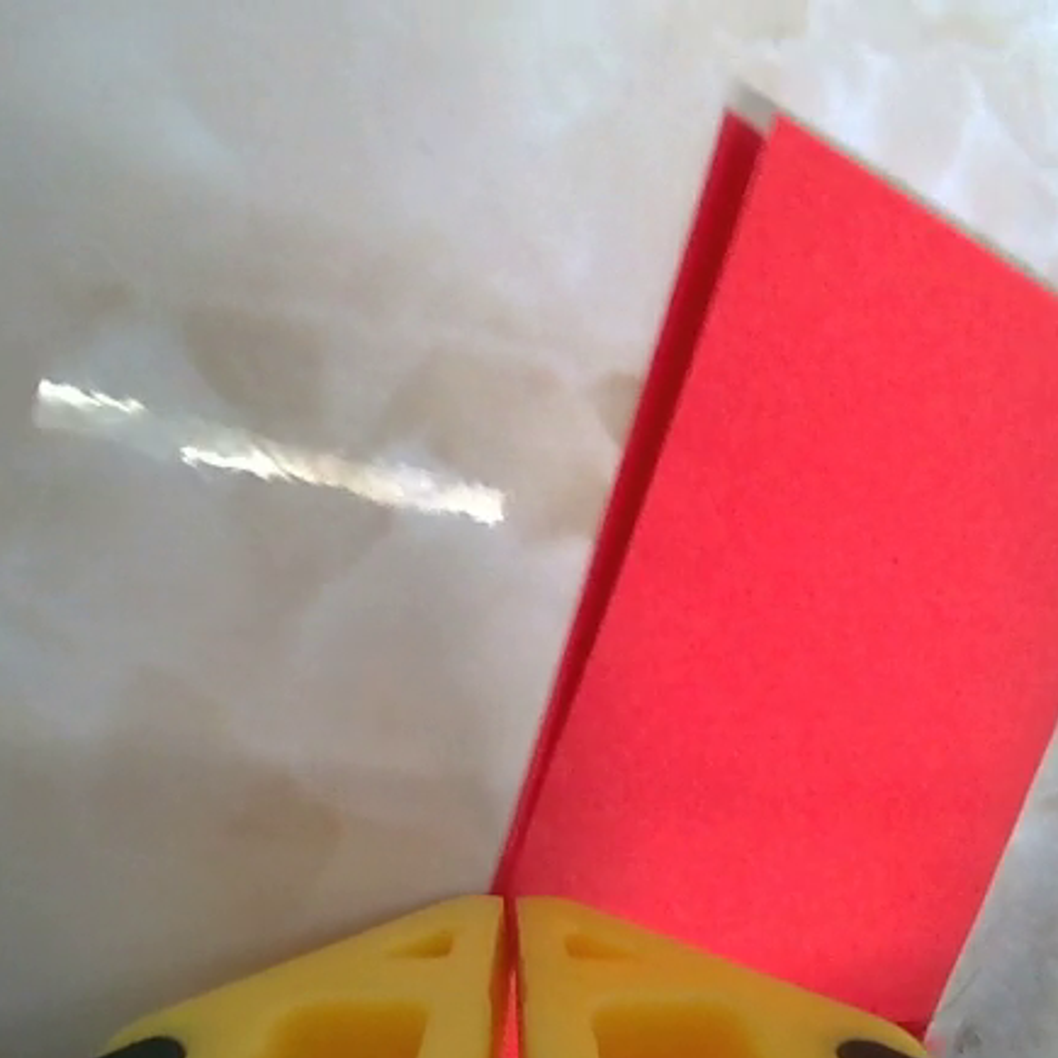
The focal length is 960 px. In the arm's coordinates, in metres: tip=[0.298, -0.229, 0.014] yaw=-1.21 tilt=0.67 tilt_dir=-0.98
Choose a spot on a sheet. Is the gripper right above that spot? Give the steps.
Sheet: pixel (857, 587)
Spot straight below the gripper: (504, 935)
Error right in the picture ≈ 0.052 m
Error up in the picture ≈ 0.027 m
Picture right, in the arm's axes = (cos(yaw), sin(yaw)) = (cos(-1.21), sin(-1.21)) = (0.353, -0.936)
Picture up, in the arm's axes = (-sin(yaw), cos(yaw)) = (0.936, 0.353)
Move = error right · picture right + error up · picture up = 0.052 · (0.353, -0.936) + 0.027 · (0.936, 0.353) = (0.044, -0.039) m
Goal = tip + move = (0.298, -0.229) + (0.044, -0.039) = (0.342, -0.268) m
Length of the move = √(0.044² + (-0.039)²) = 0.059 m
Lined up (within 0.02 m)? 0.059 ≥ 0.02, so no
